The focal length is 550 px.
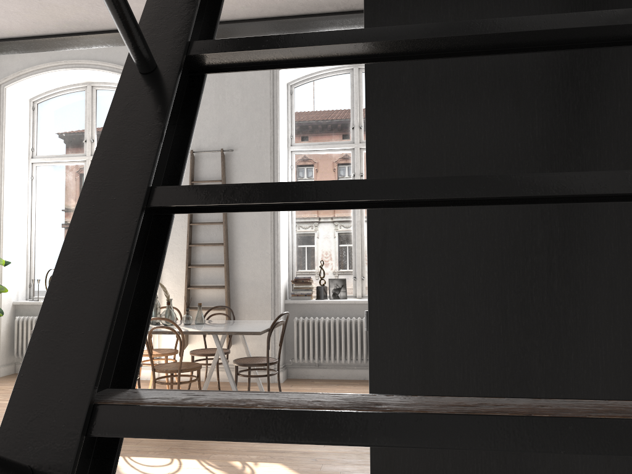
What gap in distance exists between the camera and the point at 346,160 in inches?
274

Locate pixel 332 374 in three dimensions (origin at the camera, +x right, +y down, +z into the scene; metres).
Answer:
(0.20, 1.60, 6.59)

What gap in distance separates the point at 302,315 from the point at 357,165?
1995 millimetres

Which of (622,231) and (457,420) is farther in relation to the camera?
(622,231)

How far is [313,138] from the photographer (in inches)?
277

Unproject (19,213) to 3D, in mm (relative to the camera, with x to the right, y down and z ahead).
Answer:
(-3993, -384, 7370)

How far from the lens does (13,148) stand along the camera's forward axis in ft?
23.9

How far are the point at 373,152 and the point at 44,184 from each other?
7.50 m

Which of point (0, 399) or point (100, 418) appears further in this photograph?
point (0, 399)

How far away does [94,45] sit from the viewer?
108 inches

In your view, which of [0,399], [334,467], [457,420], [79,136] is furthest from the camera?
[79,136]

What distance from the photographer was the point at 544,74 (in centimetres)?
114

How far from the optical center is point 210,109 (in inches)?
265

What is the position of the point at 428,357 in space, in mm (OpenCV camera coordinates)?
(236, 243, 1148)

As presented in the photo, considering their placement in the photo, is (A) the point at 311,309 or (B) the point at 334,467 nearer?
(B) the point at 334,467

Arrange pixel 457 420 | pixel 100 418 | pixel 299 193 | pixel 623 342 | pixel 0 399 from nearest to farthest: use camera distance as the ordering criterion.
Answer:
1. pixel 457 420
2. pixel 100 418
3. pixel 299 193
4. pixel 623 342
5. pixel 0 399

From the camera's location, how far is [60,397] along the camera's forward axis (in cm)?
49

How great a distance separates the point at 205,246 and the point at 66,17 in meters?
4.31

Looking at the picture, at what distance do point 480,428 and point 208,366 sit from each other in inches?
253

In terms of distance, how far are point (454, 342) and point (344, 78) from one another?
6.31m

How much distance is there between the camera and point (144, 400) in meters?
0.50

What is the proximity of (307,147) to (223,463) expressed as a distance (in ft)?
14.0

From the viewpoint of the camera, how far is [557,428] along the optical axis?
0.43 m
